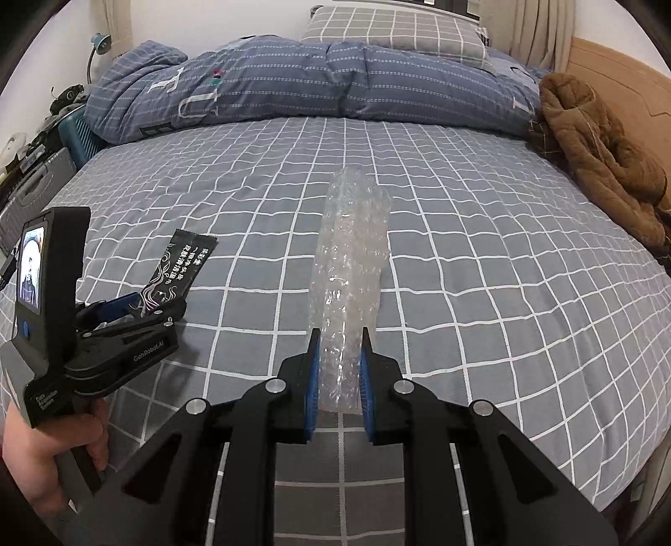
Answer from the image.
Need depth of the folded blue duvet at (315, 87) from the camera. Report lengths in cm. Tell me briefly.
51.4 centimetres, roughly.
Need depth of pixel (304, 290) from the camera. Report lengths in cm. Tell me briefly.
21.6 centimetres, roughly.
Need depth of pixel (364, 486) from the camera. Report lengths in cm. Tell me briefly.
11.5 centimetres, roughly.
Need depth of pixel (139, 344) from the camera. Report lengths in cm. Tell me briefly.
11.9 centimetres, roughly.
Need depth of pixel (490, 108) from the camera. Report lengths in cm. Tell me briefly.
53.7 centimetres, roughly.
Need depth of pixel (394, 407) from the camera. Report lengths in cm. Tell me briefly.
6.9 centimetres, roughly.
